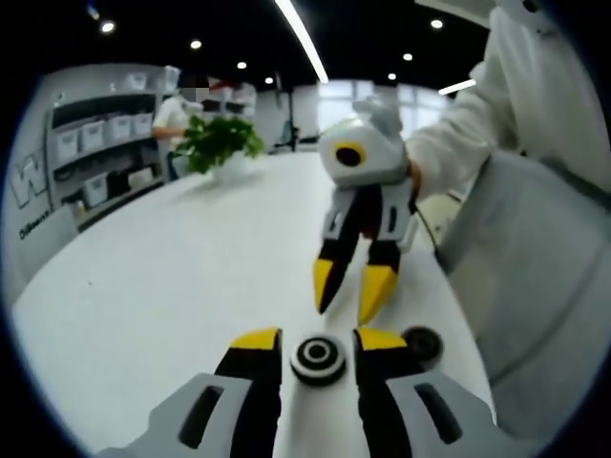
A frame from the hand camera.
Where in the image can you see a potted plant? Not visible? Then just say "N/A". (x=218, y=143)
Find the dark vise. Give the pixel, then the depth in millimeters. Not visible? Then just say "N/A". N/A
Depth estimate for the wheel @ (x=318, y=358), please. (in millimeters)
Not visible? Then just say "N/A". About 128 mm
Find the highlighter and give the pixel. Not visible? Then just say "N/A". N/A
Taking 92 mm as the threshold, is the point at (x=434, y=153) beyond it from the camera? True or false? True
